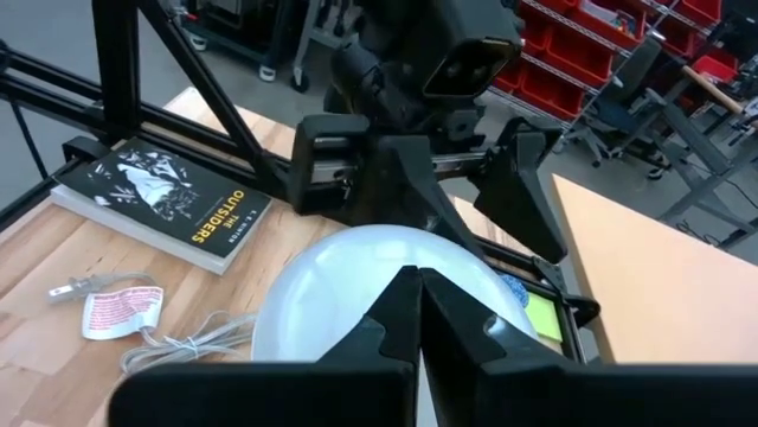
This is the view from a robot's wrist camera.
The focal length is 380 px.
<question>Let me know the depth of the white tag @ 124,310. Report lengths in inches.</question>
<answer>14.2</answer>
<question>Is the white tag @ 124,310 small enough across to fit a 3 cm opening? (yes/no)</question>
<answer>No</answer>
